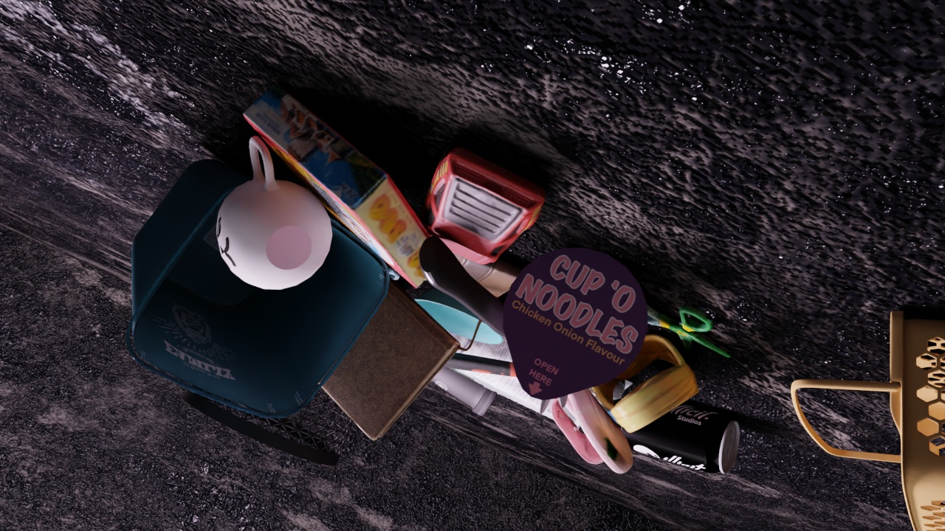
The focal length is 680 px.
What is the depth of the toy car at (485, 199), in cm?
54.8
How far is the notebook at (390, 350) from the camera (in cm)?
77.5
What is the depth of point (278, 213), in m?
0.509
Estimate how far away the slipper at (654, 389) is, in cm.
70.3
